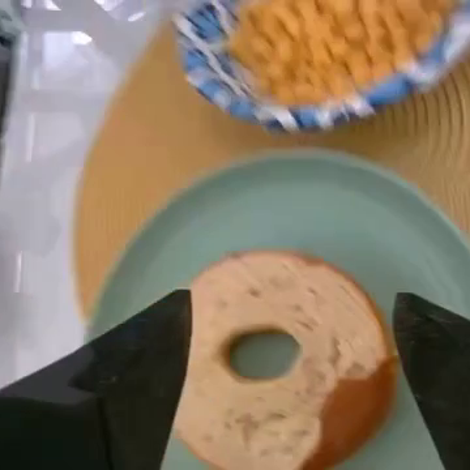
the cereal bowl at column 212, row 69 left-right offset from the gripper axis (metres; use signs: + is right): -0.037
Up/down to aim the gripper at the cereal bowl (camera frame): up
gripper advance to level with the cereal bowl (metres): 0.167
